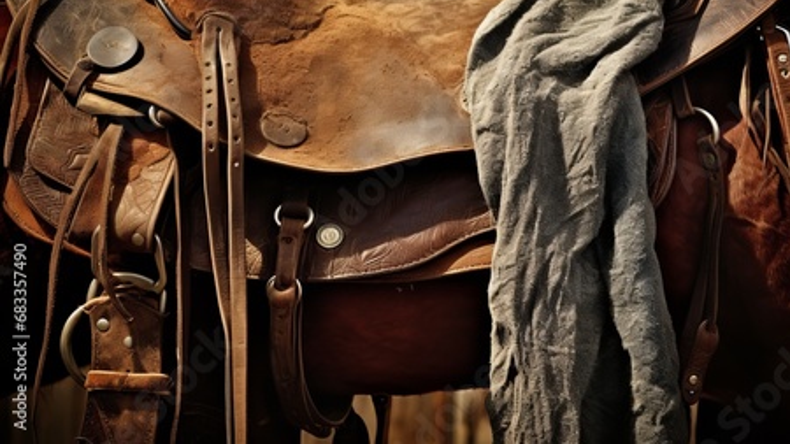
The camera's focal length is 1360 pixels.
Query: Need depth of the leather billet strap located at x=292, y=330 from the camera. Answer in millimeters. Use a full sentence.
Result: In camera coordinates, the leather billet strap located at x=292, y=330 has a depth of 987 mm.
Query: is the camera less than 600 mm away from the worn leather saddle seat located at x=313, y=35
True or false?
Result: False
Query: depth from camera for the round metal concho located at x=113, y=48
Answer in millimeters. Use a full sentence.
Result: The depth of the round metal concho located at x=113, y=48 is 1047 mm.
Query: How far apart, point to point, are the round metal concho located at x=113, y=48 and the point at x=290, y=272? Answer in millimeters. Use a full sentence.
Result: The distance of the round metal concho located at x=113, y=48 from the point at x=290, y=272 is about 228 mm.
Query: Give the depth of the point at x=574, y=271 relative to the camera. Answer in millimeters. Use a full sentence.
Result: Seen from the camera, the point at x=574, y=271 lies at a depth of 947 mm.
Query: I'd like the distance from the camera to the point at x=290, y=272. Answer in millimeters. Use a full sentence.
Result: The point at x=290, y=272 lies at roughly 987 mm from the camera.
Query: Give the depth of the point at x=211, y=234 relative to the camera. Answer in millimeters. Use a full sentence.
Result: Measured from the camera, the point at x=211, y=234 is 987 mm away.
